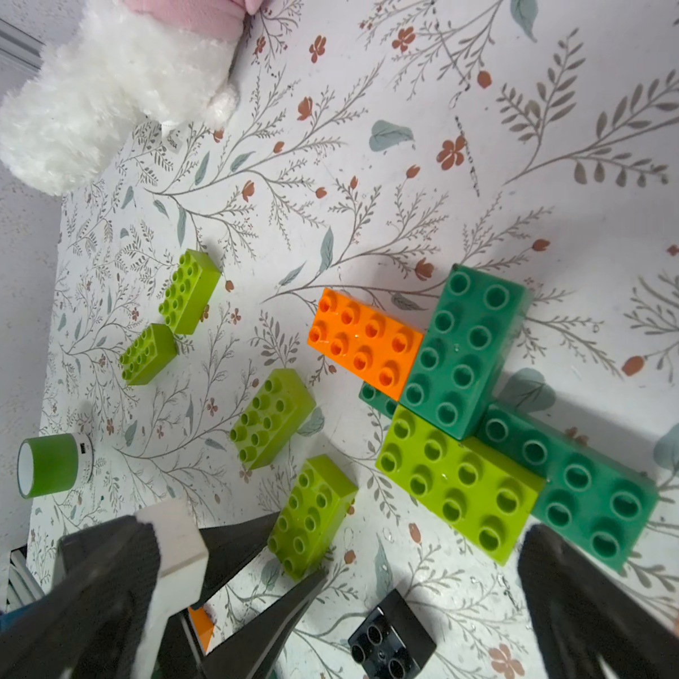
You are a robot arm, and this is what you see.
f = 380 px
<question>Is the small black square plastic brick at (394, 647) at a distance of at most 6 cm from the gripper's fingertips, in a straight line? Return a boolean.</question>
<answer>false</answer>
<question>Relative to the small black square plastic brick at (394, 647), is the oblong orange studded brick at (356, 335) up or down in the image?</question>
<answer>up</answer>
